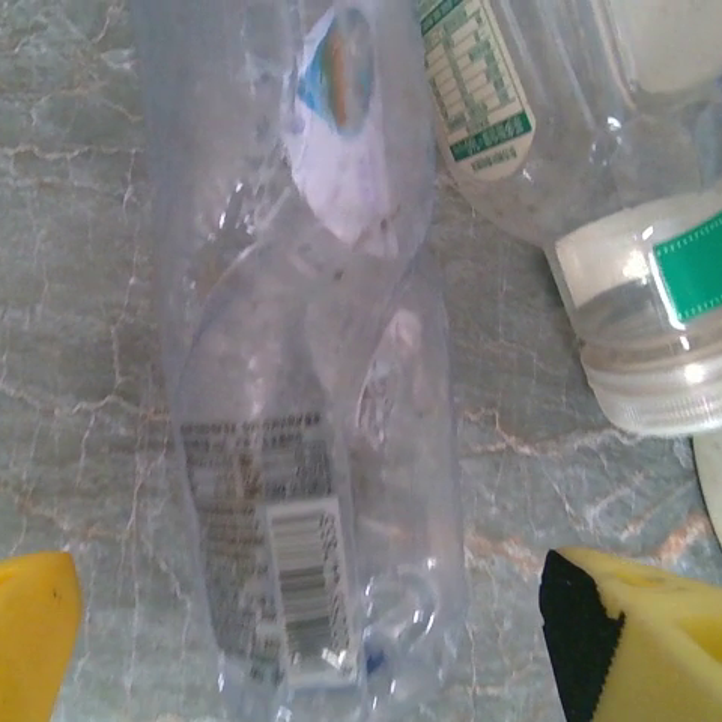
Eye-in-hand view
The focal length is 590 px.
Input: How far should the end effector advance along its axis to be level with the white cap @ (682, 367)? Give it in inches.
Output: 2.0 in.
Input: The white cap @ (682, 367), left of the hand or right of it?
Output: Right.
